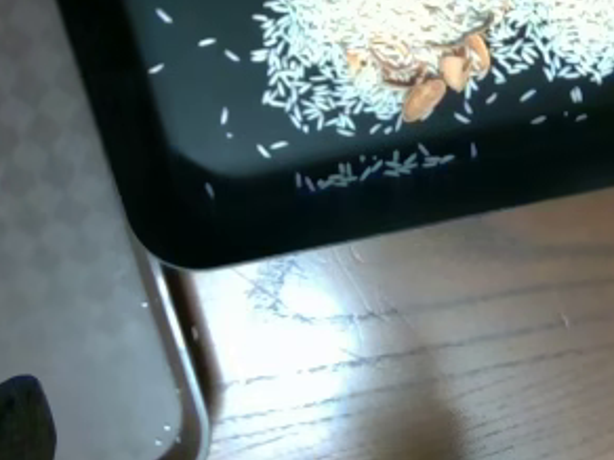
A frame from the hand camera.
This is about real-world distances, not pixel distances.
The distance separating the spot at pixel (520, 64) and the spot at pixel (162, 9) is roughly 14.1 cm.
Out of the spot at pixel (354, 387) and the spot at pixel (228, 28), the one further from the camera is the spot at pixel (354, 387).
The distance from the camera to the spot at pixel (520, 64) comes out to 26.2 cm.
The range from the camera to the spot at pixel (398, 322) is 30.8 cm.
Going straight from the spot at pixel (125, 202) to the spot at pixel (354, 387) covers 13.8 cm.
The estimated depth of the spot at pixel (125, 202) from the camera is 25.5 cm.
